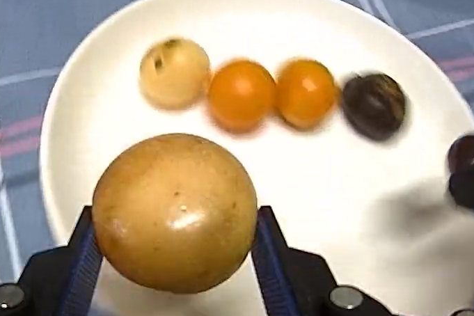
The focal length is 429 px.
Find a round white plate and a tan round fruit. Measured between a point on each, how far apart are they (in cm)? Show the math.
Round white plate: at (106, 96), depth ≈ 23.3 cm
Tan round fruit: at (174, 212), depth ≈ 10.4 cm
Offset in the image plane ≈ 4.9 cm
Depth offset = 23.3 - 10.4 = 12.9 cm
Distance = sqrt(offset in the image plane^2 + depth offset^2) = sqrt(4.9^2 + 12.9^2) = 13.8 cm
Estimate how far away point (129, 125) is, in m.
0.233
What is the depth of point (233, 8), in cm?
28.4
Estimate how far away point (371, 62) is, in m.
0.275
